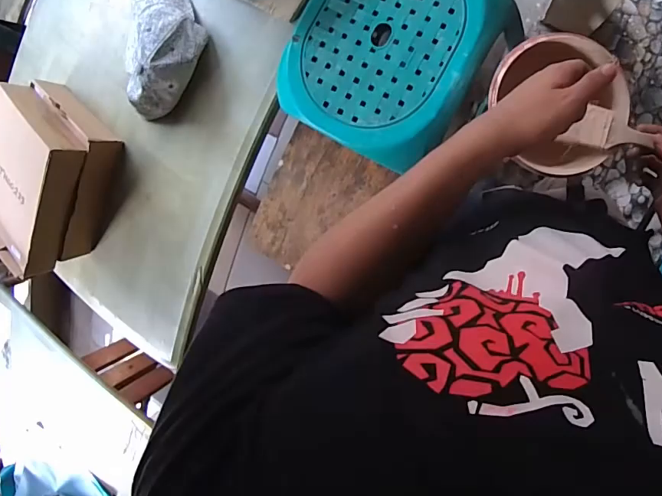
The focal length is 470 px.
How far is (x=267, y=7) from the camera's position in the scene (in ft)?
2.295

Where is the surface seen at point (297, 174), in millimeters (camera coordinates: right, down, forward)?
(-89, -183, 1207)

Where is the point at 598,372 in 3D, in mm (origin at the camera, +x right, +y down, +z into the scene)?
(129, 69, 206)

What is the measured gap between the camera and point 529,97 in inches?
13.52

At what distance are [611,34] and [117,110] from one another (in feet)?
4.549

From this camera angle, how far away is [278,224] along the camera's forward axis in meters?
1.255

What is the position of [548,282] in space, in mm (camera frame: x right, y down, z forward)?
(142, 26, 288)

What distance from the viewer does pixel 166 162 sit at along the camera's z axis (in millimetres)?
840

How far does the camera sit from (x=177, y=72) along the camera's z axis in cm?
72.6

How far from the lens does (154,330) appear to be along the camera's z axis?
938 millimetres

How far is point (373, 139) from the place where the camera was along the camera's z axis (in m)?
0.611

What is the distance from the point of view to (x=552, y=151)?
49.4 cm

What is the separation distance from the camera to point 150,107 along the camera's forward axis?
30.02 inches
